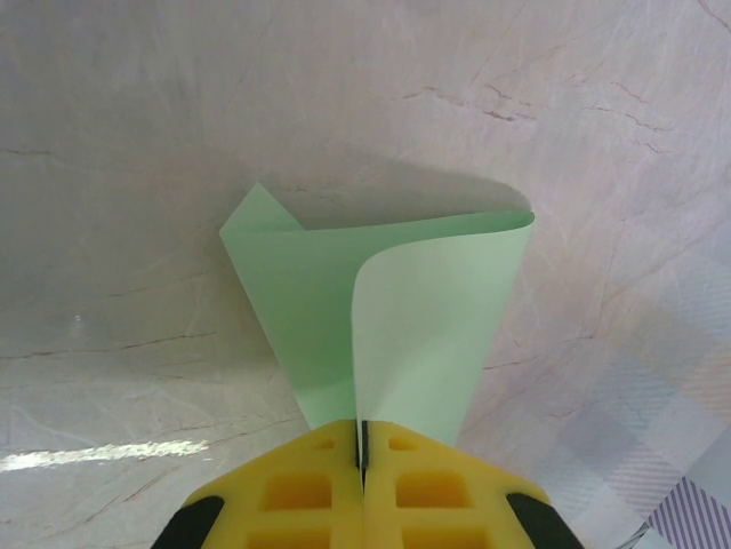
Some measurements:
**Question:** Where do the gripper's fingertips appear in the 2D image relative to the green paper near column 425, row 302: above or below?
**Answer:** below

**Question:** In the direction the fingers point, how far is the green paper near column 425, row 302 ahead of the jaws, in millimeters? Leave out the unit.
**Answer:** 37

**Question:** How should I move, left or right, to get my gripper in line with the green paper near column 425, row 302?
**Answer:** right

